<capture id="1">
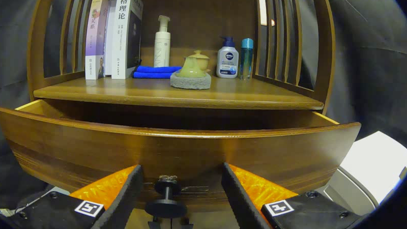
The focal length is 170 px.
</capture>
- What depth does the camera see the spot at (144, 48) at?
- 475 millimeters.
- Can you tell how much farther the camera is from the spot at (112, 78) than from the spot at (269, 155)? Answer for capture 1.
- 174 millimeters.
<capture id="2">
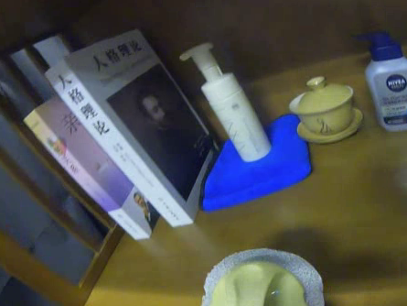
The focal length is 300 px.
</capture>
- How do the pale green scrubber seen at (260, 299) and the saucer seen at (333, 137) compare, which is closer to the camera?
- The pale green scrubber.
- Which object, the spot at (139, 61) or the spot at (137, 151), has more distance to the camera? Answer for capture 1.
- The spot at (139, 61).
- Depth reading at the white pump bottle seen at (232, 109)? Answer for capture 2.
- 348 millimeters.
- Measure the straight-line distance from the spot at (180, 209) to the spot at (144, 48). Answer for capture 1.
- 519 millimeters.
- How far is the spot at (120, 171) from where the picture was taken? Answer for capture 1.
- 119 millimeters.
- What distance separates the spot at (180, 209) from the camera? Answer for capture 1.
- 113 millimeters.
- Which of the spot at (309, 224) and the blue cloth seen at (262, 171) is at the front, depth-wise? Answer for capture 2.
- The spot at (309, 224).
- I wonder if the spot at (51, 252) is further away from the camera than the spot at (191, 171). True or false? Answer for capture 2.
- True.
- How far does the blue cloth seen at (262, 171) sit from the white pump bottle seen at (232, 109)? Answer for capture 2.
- 89 millimeters.
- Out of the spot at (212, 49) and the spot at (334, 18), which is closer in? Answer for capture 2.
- The spot at (334, 18).
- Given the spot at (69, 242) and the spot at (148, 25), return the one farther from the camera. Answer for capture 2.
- The spot at (69, 242).
